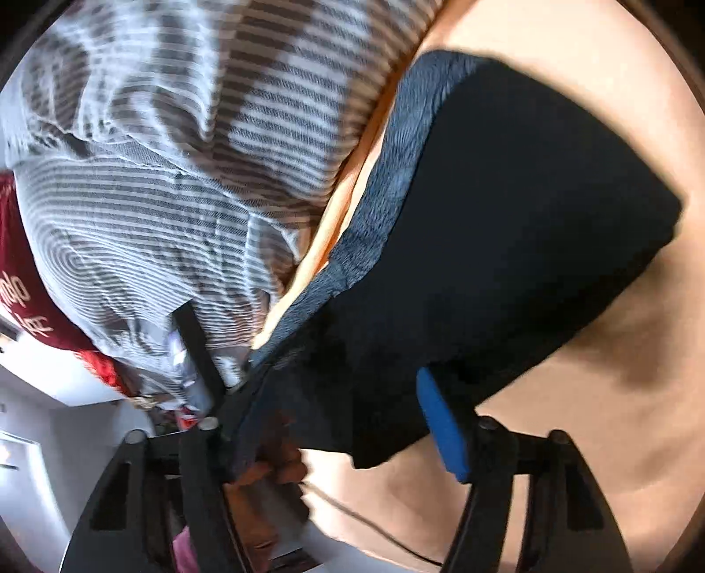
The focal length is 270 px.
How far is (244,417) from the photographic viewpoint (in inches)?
3.02

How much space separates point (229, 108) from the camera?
157 millimetres

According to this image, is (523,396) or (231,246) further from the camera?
(231,246)

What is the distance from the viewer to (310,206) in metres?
0.28

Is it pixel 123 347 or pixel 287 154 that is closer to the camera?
pixel 287 154

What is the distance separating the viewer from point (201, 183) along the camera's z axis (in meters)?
0.23

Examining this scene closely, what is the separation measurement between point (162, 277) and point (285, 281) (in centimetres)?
18.2

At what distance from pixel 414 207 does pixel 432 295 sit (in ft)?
0.18

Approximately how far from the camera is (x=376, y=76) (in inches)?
6.18

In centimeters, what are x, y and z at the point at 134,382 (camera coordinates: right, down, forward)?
(-81.7, 32.2, 76.0)

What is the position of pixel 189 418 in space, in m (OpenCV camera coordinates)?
(-0.830, 0.626, 1.142)

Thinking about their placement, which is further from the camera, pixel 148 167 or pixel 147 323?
pixel 147 323

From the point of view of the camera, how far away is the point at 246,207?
234mm

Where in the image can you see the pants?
(507,212)

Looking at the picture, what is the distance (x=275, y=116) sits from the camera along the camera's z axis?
0.569ft

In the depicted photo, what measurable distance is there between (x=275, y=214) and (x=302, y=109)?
0.11 meters

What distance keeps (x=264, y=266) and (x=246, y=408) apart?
25.9cm

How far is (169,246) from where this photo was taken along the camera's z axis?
0.897ft
